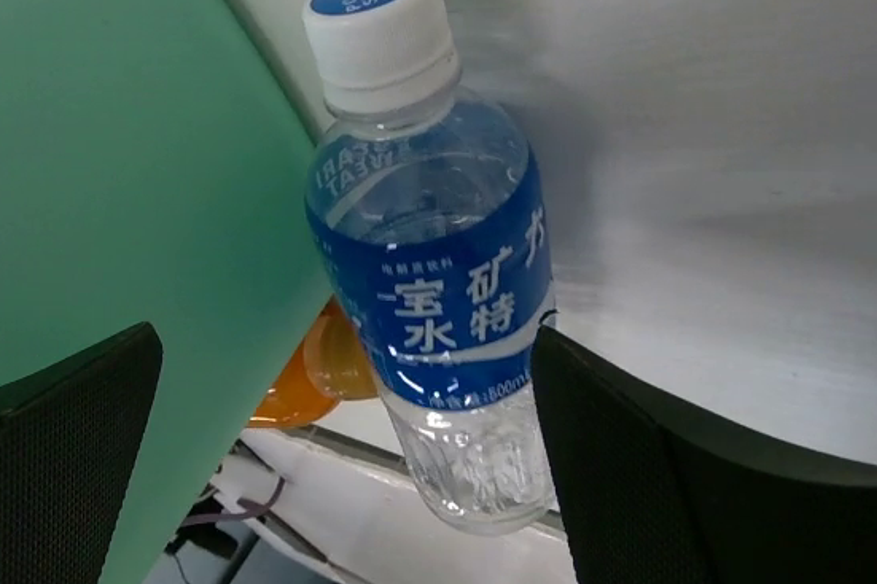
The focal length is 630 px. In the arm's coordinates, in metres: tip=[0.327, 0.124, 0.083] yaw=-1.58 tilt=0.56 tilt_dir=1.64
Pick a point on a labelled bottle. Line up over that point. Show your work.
Labelled bottle: at (425, 207)
Where the gripper would land: (370, 299)
Offset right in the image ~ 0.006 m
Offset up in the image ~ 0.024 m
Image right, in the arm's axes = (cos(yaw), sin(yaw)) = (cos(-1.58), sin(-1.58)) = (-0.009, -1.000)
Image up, in the arm's axes = (-sin(yaw), cos(yaw)) = (1.000, -0.009)
Move = offset right * image right + offset up * image up = 0.006 * (-0.009, -1.000) + 0.024 * (1.000, -0.009) = (0.024, -0.006) m
Goal = tip + move = (0.327, 0.124) + (0.024, -0.006) = (0.351, 0.118) m
Length of the move = sqrt(0.024**2 + (-0.006)**2) = 0.025 m
Lined up before moving (within 0.02 m)? 0.025 >= 0.02, so no
